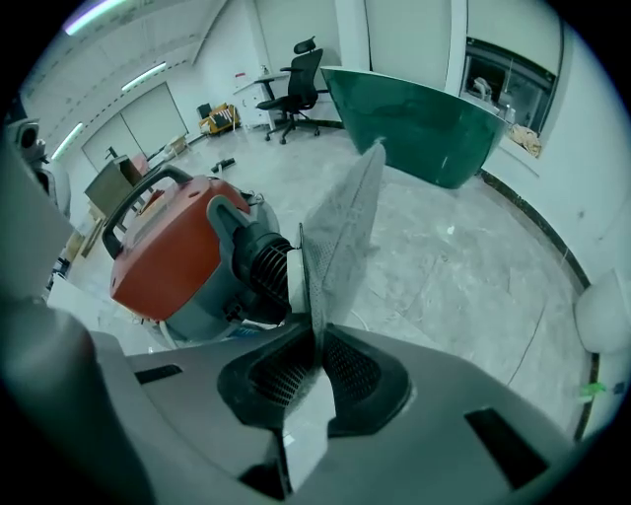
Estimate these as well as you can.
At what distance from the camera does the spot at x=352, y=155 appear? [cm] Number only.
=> 102.7
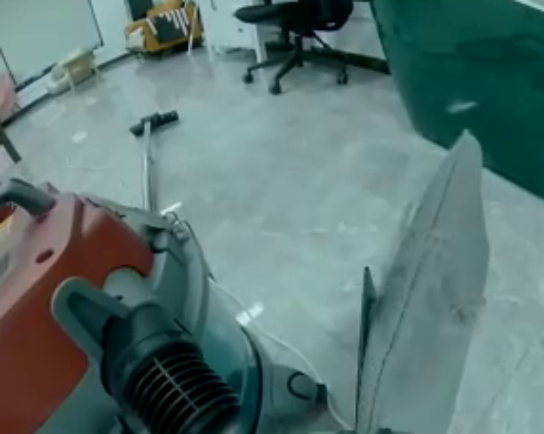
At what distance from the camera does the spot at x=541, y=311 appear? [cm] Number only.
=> 43.0
